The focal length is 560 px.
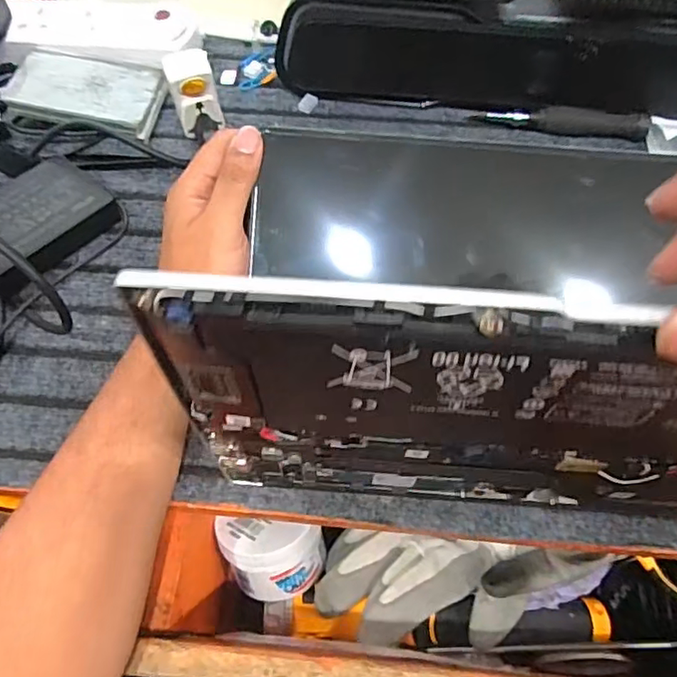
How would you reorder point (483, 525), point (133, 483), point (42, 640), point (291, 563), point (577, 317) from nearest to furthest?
point (577, 317)
point (42, 640)
point (133, 483)
point (483, 525)
point (291, 563)

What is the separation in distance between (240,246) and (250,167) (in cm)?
4.7

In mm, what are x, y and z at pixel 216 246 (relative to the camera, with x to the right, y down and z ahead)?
(-69, -52, 316)

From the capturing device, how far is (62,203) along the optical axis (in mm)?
412

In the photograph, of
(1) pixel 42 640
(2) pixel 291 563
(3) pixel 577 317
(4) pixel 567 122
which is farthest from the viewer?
(4) pixel 567 122

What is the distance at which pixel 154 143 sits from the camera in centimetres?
48.0

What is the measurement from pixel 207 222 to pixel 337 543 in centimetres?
27.4

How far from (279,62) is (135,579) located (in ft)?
1.354

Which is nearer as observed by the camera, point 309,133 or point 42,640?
point 42,640

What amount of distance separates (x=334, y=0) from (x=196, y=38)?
145 mm

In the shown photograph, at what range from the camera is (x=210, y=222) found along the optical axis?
1.038 feet

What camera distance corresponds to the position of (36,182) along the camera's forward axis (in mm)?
421

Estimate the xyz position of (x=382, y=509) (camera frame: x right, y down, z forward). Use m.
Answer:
(0.026, 0.102, 0.336)

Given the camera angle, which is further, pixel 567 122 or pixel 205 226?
pixel 567 122

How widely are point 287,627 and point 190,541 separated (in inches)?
4.47

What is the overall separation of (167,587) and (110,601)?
0.197ft

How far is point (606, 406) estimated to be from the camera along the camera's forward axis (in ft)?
0.620

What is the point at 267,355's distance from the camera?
174mm

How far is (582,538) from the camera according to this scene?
0.332 m

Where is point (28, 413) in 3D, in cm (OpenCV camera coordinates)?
(-20.1, 4.9, 36.2)

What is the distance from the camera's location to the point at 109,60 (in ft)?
1.630

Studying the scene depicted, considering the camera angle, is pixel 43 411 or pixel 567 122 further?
pixel 567 122

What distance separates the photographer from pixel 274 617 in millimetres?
418
